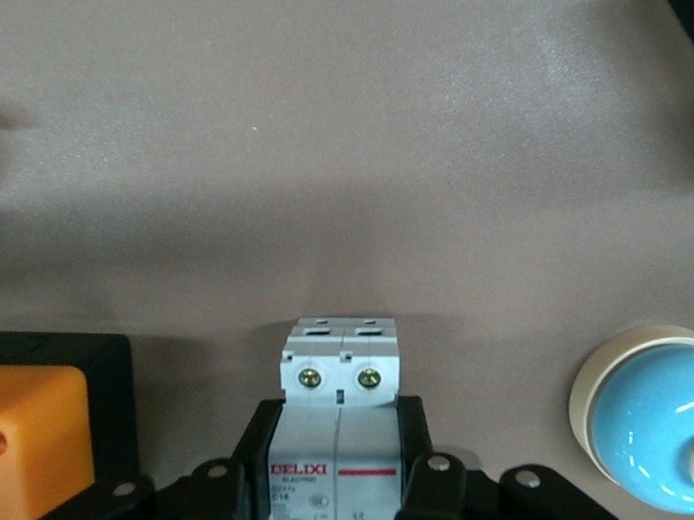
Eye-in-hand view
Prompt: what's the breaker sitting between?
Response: It's between the two black gripper fingers at the bottom of the view.

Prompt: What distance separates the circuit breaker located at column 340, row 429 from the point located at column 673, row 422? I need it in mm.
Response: Roughly 106 mm in a straight line.

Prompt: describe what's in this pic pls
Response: A wrist-camera view of a grey surface with a white and grey DELIXI circuit breaker between black gripper fingers, an orange and black object at the left, and a round glossy blue object with a cream rim at the right.

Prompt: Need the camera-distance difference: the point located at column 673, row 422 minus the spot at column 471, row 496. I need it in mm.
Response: Roughly 43 mm.

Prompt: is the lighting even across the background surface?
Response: No, the grey surface has soft shadows and some brighter glossy patches.

